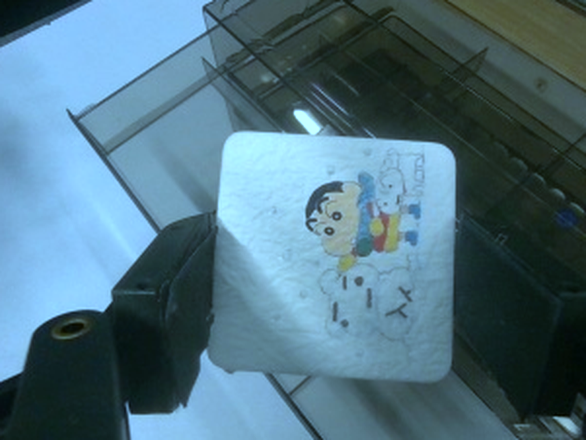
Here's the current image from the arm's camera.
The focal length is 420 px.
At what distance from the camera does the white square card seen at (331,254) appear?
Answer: 3.4 inches
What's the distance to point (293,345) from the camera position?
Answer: 3.3 inches
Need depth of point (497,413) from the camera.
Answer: 8.0 inches
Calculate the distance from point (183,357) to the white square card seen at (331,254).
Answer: 1.4 inches
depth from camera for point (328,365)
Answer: 3.3 inches
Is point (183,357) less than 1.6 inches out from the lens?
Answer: no
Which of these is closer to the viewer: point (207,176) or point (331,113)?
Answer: point (331,113)
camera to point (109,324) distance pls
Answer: 2.6 inches
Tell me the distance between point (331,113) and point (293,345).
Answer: 4.4 inches
